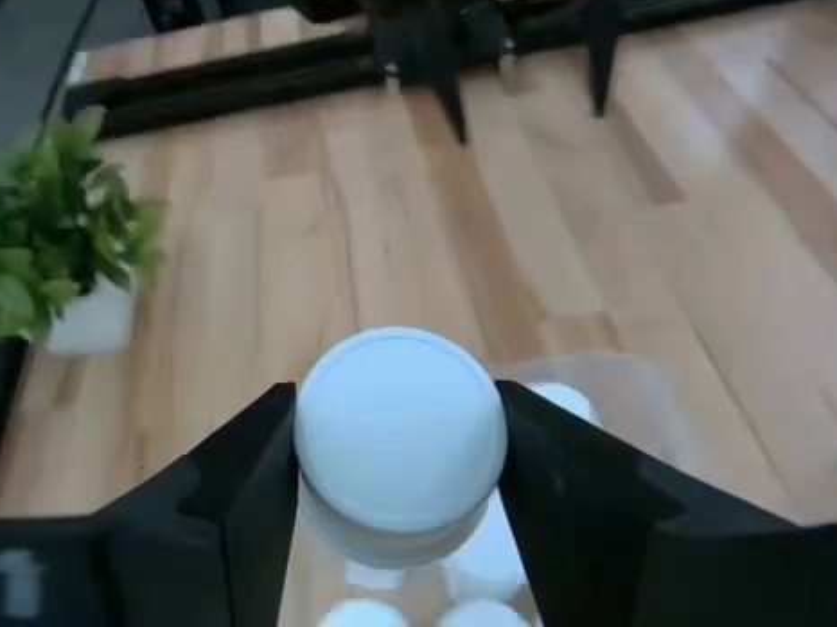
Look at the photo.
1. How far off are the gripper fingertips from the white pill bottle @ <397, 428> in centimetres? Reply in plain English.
Estimated at 1.7 centimeters.
